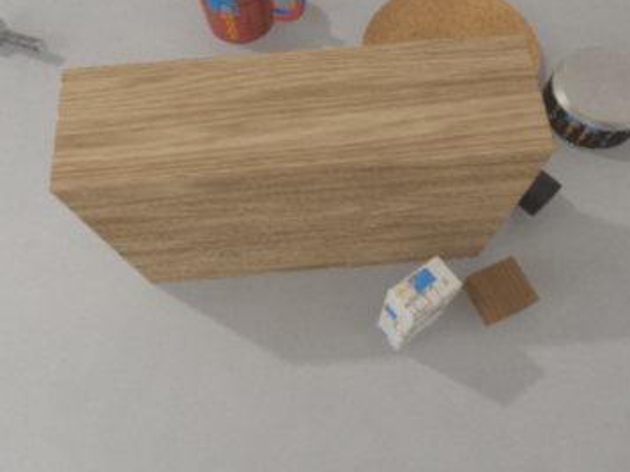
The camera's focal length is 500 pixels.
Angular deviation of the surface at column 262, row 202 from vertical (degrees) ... 0
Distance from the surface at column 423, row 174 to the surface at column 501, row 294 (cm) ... 13.9
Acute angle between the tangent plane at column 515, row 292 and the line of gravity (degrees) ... 90
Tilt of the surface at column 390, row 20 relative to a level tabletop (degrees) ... 20
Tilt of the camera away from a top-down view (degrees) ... 24
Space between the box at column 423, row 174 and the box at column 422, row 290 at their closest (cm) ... 3.0
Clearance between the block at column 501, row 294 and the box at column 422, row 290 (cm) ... 3.4
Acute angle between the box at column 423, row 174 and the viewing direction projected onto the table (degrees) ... 89
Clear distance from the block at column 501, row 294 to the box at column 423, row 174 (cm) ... 1.5
